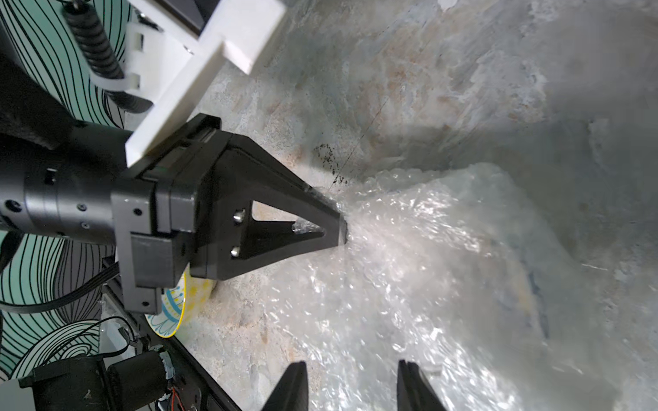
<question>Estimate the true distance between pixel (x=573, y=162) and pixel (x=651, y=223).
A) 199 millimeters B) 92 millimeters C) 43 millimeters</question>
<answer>C) 43 millimeters</answer>
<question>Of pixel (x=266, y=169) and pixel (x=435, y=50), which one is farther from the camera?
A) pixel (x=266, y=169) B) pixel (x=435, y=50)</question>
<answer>B) pixel (x=435, y=50)</answer>
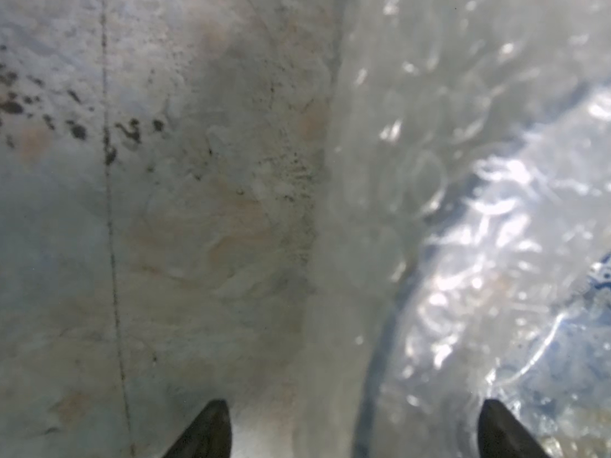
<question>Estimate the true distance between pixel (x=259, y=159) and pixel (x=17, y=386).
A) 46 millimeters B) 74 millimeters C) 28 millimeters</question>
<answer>B) 74 millimeters</answer>
